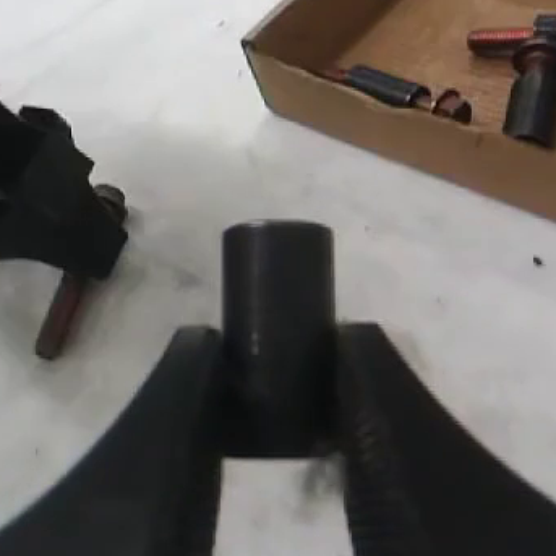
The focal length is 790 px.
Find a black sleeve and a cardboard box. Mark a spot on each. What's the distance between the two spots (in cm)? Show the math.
Black sleeve: at (278, 287), depth ≈ 11.5 cm
Cardboard box: at (404, 127), depth ≈ 29.3 cm
Offset in the image plane ≈ 5.7 cm
Depth offset = 29.3 − 11.5 = 17.8 cm
Straight-line distance = √(offset in the image plane² + depth offset²) = √(5.7² + 17.8²) = 18.7 cm
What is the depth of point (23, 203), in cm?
24.9
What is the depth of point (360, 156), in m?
0.32
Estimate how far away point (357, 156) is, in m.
0.32
